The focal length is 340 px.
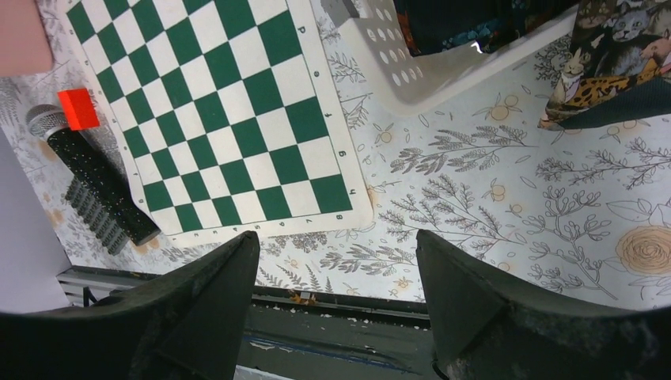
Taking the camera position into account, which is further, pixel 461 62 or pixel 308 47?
pixel 308 47

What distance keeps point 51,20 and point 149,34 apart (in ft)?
0.58

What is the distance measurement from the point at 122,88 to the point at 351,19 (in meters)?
0.36

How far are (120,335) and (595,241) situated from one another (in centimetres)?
29.8

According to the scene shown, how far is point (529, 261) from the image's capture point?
0.28m

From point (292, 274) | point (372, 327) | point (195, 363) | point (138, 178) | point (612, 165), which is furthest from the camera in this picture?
point (138, 178)

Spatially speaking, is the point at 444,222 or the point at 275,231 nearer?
the point at 444,222

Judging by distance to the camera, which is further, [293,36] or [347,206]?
[347,206]

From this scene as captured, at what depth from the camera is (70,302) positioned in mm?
747

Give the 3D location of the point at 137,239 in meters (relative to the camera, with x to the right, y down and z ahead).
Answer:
(-0.271, 0.061, 0.456)

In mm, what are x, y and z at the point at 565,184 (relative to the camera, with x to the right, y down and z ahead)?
(164, -7, 246)

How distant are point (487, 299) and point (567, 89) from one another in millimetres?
138

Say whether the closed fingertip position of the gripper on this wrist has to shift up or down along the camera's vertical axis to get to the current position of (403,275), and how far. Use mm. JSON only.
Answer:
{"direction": "down", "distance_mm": 62}

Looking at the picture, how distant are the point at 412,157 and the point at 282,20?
0.16m

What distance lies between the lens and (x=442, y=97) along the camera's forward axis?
0.18 meters

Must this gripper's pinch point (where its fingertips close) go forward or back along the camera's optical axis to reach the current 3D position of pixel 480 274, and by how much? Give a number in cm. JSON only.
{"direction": "back", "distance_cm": 5.8}

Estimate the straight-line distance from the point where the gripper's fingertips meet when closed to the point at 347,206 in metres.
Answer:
0.18

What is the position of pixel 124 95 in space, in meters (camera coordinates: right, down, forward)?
(-0.264, -0.121, 0.417)

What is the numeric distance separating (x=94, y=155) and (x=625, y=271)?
600 mm

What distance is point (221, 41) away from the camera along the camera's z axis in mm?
327

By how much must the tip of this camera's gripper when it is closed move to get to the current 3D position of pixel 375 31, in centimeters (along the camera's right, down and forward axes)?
(2.3, -11.6, 5.6)

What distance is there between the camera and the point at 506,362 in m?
0.07

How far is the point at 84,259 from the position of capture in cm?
64.1

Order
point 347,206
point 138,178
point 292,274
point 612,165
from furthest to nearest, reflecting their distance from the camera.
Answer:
point 138,178 → point 292,274 → point 347,206 → point 612,165

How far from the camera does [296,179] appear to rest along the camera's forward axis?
1.145 feet

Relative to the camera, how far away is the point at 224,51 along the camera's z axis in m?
0.33

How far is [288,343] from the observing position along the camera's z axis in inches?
17.95
